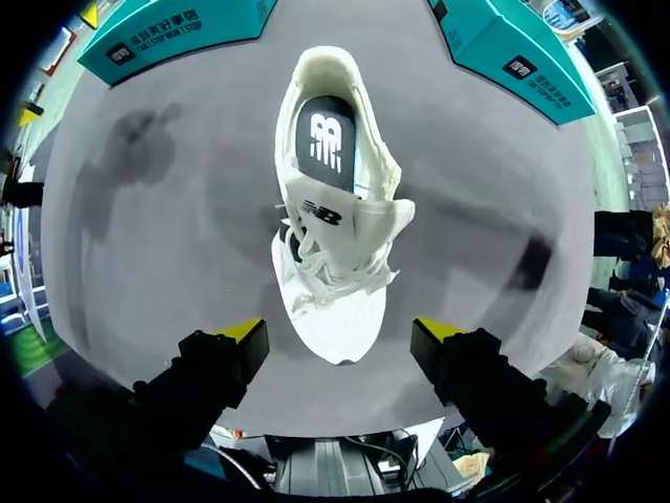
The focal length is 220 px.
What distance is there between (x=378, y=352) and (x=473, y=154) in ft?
0.984

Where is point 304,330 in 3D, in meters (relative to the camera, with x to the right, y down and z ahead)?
(-0.033, 0.083, 0.192)

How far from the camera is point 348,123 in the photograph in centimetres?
19.1

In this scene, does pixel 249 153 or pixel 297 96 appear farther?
pixel 249 153

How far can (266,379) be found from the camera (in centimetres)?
24.1

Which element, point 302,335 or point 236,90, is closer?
point 302,335

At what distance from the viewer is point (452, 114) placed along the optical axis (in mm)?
251

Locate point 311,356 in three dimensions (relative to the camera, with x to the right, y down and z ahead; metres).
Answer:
(-0.035, 0.142, 0.246)

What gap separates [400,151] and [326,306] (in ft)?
0.637

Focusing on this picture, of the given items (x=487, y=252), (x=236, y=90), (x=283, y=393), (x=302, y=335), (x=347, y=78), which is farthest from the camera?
(x=487, y=252)

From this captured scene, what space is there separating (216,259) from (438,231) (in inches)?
10.54

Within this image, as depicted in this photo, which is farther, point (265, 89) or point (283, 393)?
point (283, 393)

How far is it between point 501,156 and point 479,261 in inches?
6.80

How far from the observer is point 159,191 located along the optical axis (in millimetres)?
215

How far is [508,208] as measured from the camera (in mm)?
268

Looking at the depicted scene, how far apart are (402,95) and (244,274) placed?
300 mm

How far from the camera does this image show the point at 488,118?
25.9 cm

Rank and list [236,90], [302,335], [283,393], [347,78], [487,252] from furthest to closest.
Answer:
[487,252] > [283,393] > [236,90] > [302,335] > [347,78]

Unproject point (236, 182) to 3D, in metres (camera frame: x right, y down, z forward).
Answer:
(-0.118, -0.066, 0.227)

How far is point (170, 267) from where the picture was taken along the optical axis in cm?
22.2

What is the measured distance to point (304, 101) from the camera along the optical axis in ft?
0.561

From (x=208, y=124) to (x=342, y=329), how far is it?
28.5 centimetres

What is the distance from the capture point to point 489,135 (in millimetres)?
260
